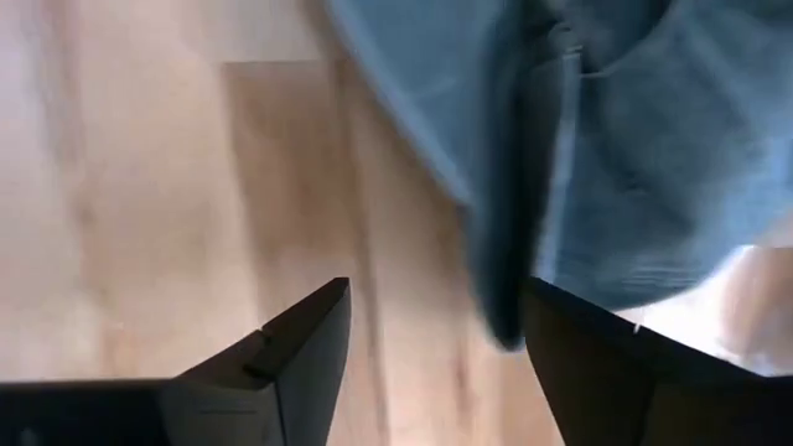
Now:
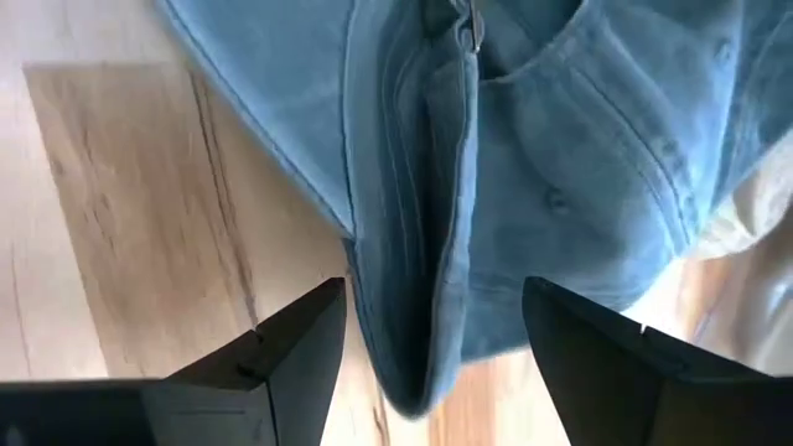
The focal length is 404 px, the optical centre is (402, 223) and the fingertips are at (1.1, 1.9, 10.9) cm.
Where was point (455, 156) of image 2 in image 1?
[550, 142]
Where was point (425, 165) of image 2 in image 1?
[518, 148]
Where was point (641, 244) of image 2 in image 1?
[710, 225]
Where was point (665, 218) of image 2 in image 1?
[737, 201]
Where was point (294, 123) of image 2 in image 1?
[426, 111]
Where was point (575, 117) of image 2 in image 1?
[658, 109]
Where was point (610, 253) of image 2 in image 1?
[681, 232]
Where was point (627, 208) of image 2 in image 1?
[699, 191]
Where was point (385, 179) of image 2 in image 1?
[490, 158]
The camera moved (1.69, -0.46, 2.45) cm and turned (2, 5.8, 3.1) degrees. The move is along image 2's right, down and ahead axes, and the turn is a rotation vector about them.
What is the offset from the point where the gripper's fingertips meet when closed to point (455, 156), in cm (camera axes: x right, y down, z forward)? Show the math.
Match in image 1: (550, 142)
Lens distortion: small
Corrected for the turn = (550, 142) rotated by (-2, -5.8, -3.1) degrees = (500, 152)
Shift in x = 500 - 455 = 45 px
Pixels from centre = 500 - 402 = 98 px
Depth = (focal length * move right - pixels from centre * move ahead) / shift = (404 * 1.69 - 98 * 2.45) / 45 = (682.76 - 240.1) / 45 = 442.66 / 45 = 9.8 cm
Right of the camera = (x - centre x) * depth / focal length = (455 - 402) * 9.8 / 404 = 1.3 cm
Down from the camera = (y - centre y) * depth / focal length = (156 - 223) * 9.8 / 404 = -1.6 cm
From the fingertips = (right, down, depth) - fingertips = (1.3, -1.6, 9.8) - (1.1, 1.9, 10.9) = (0.2, -3.5, -1.1) cm
Between the fingers? no
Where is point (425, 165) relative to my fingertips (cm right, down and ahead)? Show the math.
Match in image 1: (518, 148)
Lens distortion: small
Corrected for the turn = (518, 148) rotated by (-2, -5.8, -3.1) degrees = (471, 159)
Shift in x = 471 - 425 = 46 px
Pixels from centre = 471 - 402 = 69 px
Depth = (focal length * move right - pixels from centre * move ahead) / shift = (404 * 1.69 - 69 * 2.45) / 46 = (682.76 - 169.05) / 46 = 513.71 / 46 = 11.2 cm
Right of the camera = (x - centre x) * depth / focal length = (425 - 402) * 11.2 / 404 = 0.6 cm
Down from the camera = (y - centre y) * depth / focal length = (165 - 223) * 11.2 / 404 = -1.6 cm
From the fingertips = (right, down, depth) - fingertips = (0.6, -1.6, 11.2) - (1.1, 1.9, 10.9) = (-0.5, -3.5, 0.3) cm
Between the fingers? no
